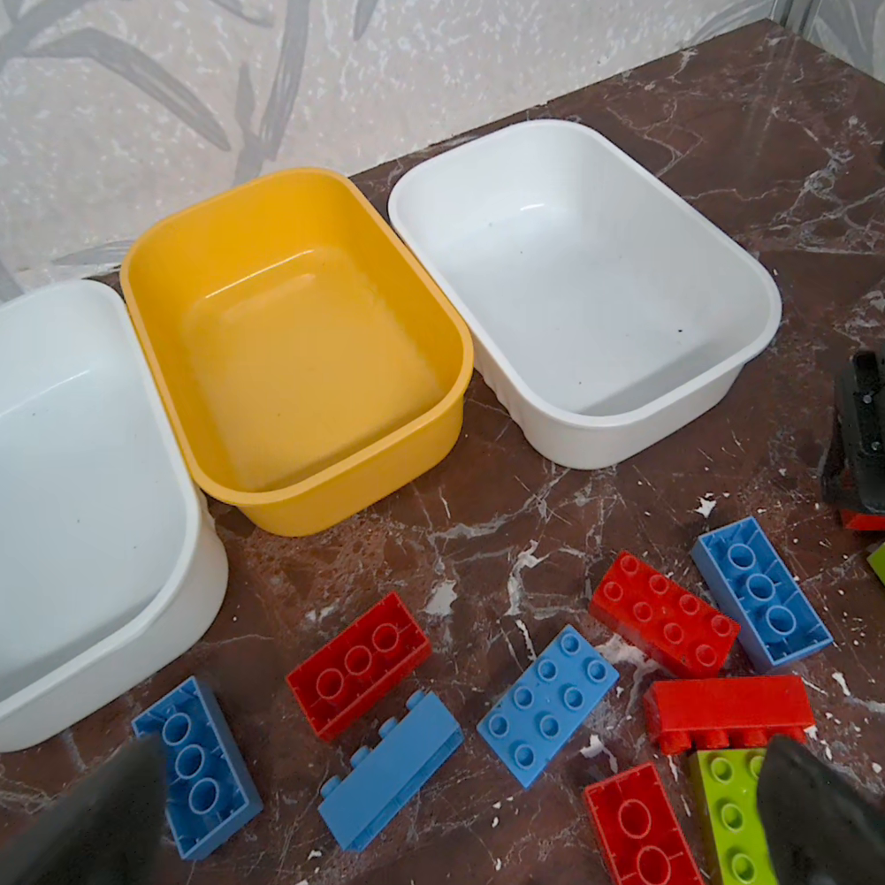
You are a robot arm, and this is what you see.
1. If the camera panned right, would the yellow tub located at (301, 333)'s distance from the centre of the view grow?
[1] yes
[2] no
1
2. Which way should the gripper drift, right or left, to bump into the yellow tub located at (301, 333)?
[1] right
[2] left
2
